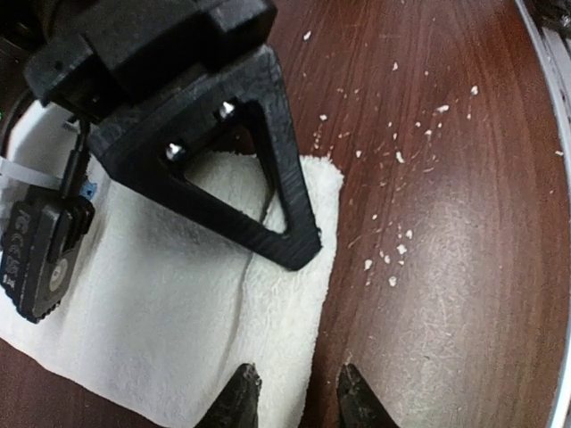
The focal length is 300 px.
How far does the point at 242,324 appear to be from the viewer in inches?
4.66

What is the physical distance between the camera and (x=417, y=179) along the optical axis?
0.14 metres

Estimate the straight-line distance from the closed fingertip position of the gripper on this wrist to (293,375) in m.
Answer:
0.02

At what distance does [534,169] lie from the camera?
133mm

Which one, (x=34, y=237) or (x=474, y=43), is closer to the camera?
(x=34, y=237)

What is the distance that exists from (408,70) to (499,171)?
0.08m

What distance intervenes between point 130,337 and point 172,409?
40 mm

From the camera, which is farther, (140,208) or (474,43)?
(474,43)

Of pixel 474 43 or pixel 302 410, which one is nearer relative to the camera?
pixel 302 410

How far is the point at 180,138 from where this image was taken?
0.08 m

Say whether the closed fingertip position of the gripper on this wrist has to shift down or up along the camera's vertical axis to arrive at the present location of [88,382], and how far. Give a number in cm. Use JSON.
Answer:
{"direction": "down", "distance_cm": 3.2}

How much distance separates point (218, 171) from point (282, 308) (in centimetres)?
7.2

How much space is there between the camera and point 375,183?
0.14 meters

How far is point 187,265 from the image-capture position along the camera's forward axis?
13.1 cm

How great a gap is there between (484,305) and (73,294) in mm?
209

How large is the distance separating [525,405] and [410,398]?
0.06m

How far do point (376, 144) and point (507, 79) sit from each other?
4.72 inches

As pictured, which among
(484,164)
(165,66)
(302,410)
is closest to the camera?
(165,66)

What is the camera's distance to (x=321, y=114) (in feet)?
0.51

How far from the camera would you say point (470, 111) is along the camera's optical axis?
0.15 m

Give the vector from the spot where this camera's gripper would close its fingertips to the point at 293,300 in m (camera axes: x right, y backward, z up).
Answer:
(-0.001, -0.028, 0.021)

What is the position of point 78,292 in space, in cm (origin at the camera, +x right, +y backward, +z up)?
(-11.6, -13.1, -3.7)

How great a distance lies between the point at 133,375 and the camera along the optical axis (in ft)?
0.39

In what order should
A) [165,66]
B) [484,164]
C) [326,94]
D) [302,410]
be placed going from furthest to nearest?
1. [326,94]
2. [484,164]
3. [302,410]
4. [165,66]

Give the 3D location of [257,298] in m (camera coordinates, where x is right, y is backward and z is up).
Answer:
(-0.015, -0.121, -0.031)

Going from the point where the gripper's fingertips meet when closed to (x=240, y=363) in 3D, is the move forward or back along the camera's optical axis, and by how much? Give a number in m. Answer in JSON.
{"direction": "forward", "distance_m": 0.020}

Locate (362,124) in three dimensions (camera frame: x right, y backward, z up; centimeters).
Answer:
(3.7, -15.1, 5.2)
